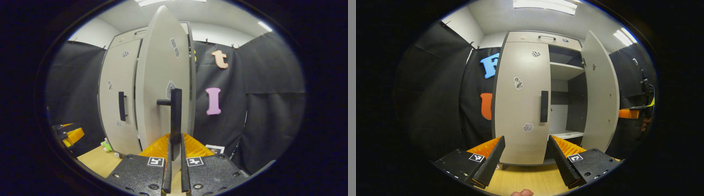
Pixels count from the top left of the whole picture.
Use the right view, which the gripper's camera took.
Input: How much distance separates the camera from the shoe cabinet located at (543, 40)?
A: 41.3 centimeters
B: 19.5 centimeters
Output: A
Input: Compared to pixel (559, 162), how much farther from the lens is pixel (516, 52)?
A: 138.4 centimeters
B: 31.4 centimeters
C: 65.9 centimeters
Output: B
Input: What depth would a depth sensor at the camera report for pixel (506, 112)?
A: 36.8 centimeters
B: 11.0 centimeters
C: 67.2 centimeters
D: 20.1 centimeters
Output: A
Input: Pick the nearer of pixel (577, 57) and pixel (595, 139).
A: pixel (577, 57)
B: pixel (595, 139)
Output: B
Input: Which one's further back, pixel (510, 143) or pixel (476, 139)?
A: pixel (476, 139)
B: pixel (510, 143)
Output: A
